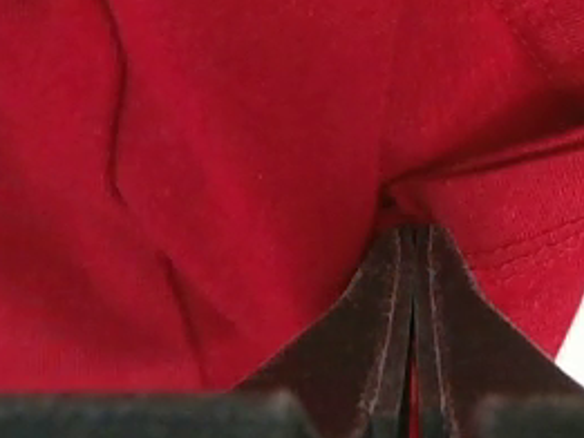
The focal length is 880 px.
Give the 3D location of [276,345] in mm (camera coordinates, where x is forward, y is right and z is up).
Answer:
(158, -2, -22)

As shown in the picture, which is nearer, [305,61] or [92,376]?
[305,61]

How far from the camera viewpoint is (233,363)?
0.16 metres

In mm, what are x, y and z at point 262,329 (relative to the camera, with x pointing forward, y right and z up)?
(156, -5, -19)

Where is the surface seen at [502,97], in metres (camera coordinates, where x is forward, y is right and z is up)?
(0.143, 0.035, 0.020)

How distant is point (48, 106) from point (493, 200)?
0.238ft

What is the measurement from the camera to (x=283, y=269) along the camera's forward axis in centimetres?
15.0

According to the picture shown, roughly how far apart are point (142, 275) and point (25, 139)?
0.03 m

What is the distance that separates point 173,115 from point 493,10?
5.4 centimetres

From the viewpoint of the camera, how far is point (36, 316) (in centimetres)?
15.6

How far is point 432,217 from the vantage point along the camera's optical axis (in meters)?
0.15

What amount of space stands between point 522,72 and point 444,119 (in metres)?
0.01

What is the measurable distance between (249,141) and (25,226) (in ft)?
0.13

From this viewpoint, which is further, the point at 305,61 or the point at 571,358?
the point at 571,358

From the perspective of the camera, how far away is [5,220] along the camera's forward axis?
148 mm

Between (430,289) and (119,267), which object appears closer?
(430,289)

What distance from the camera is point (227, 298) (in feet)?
0.51

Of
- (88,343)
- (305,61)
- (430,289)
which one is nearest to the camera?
(430,289)

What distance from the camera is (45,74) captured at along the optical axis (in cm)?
13.8

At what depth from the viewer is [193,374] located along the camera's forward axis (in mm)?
164

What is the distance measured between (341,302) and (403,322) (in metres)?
0.01

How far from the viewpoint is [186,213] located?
0.15m

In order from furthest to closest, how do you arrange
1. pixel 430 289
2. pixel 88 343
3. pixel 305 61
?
pixel 88 343 > pixel 305 61 > pixel 430 289
